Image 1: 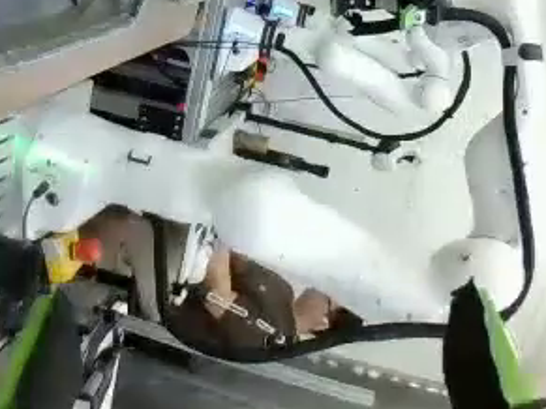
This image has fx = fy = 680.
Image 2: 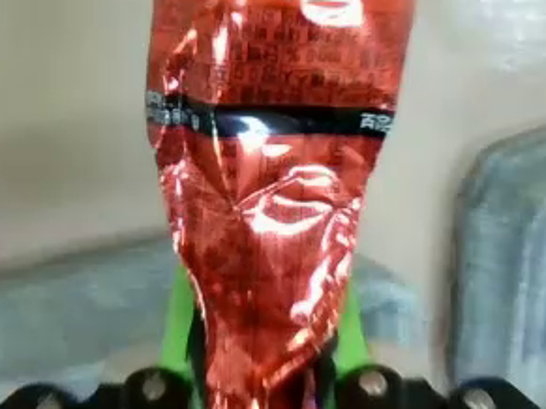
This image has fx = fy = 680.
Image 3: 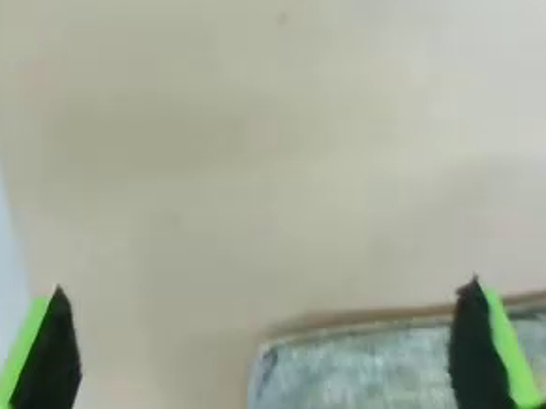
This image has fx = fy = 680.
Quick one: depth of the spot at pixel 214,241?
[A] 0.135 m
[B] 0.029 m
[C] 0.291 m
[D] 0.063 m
C

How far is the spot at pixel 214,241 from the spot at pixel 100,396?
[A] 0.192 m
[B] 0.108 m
B

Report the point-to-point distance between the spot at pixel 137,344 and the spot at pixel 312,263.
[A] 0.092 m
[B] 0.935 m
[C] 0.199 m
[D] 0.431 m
A

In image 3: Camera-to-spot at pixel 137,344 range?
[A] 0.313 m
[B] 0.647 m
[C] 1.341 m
A

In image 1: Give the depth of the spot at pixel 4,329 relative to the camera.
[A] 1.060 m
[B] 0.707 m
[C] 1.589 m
A

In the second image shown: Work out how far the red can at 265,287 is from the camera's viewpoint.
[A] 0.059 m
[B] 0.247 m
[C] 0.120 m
C

